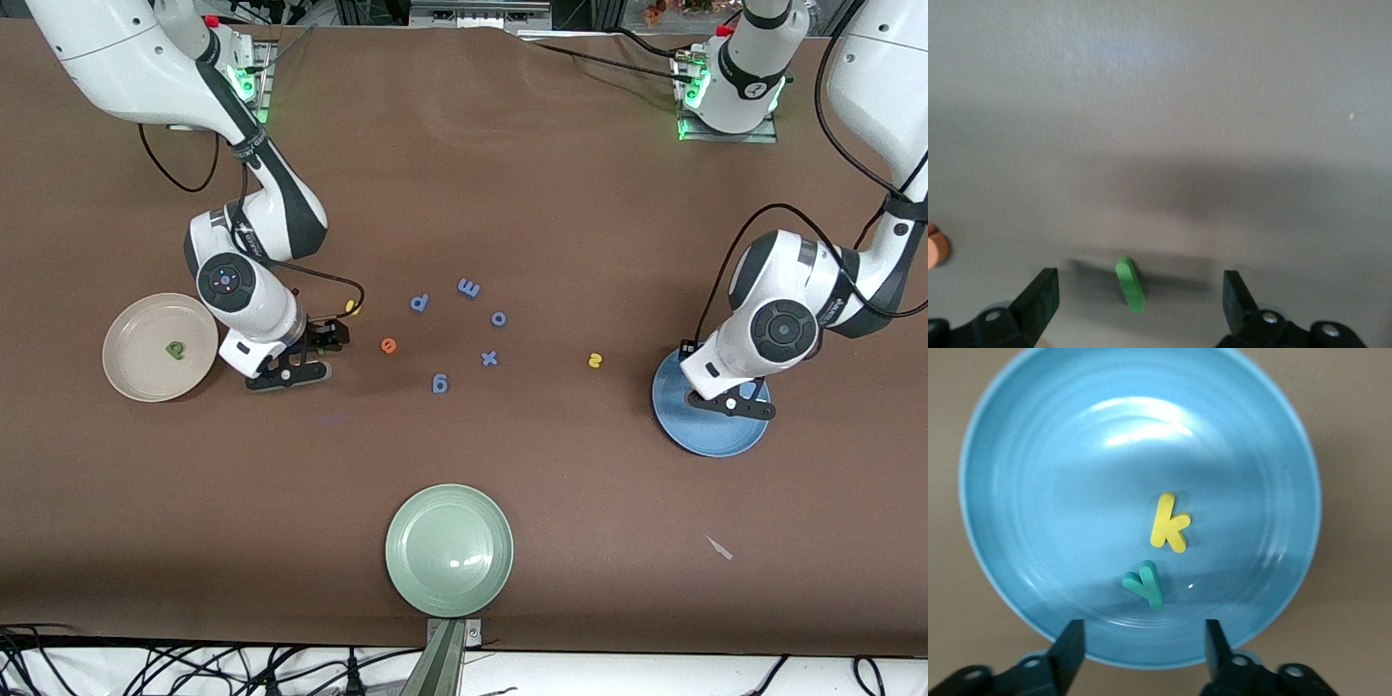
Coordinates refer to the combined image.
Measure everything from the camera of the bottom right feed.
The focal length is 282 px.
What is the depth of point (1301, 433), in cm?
13.1
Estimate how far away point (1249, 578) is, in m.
0.171
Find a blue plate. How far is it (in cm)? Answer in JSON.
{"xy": [1016, 478], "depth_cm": 16.6}
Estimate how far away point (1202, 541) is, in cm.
17.2
